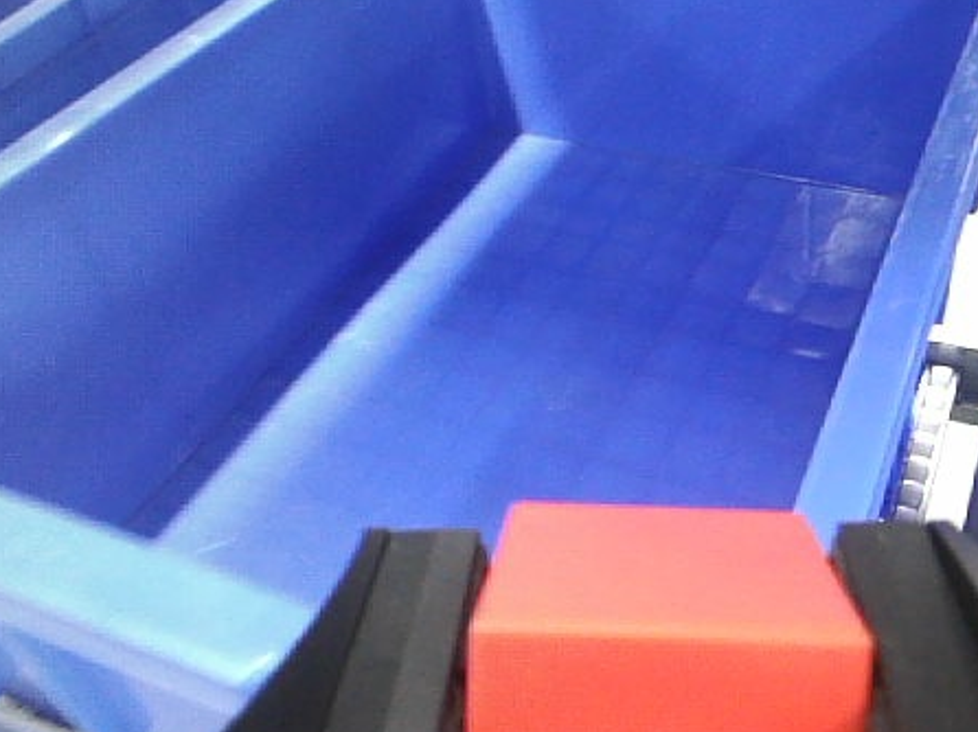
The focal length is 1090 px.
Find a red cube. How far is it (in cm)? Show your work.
Location: (665, 702)
Edges: (468, 683), (871, 683)
Apparent span = 871 − 468 = 403 px
Actual span ≈ 3.4 cm
Depth = focal length × actual span ÷ apparent span = 1090 × 3.4 ÷ 403 = 9.2 cm
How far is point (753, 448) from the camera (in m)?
0.50
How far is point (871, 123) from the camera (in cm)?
61.9
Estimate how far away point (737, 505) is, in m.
0.48
